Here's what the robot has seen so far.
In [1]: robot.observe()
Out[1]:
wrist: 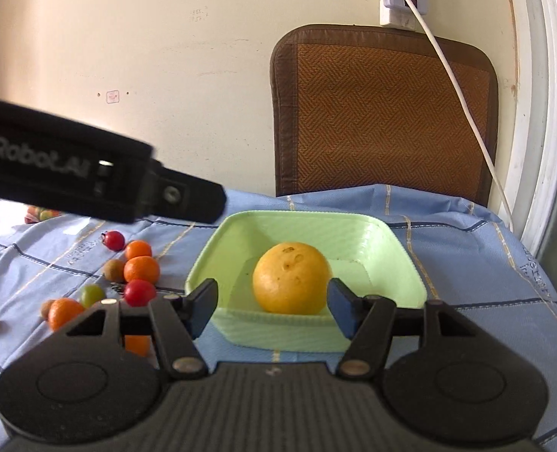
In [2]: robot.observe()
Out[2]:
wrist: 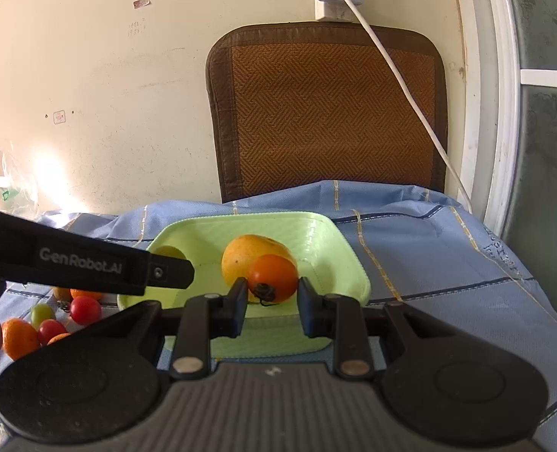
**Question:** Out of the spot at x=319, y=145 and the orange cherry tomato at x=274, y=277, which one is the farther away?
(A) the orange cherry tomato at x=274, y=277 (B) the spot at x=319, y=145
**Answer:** B

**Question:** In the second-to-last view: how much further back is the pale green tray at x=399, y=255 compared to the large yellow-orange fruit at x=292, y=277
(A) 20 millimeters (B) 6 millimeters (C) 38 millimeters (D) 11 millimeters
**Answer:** C

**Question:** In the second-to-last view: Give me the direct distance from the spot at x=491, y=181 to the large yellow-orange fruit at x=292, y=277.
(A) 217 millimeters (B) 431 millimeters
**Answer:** B

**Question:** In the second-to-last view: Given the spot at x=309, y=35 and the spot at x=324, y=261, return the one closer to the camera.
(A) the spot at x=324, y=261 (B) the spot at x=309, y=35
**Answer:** A

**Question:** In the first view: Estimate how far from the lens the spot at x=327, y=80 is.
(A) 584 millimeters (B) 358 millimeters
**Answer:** B

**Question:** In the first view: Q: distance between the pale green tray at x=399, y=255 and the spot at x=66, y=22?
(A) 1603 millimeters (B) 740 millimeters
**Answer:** B

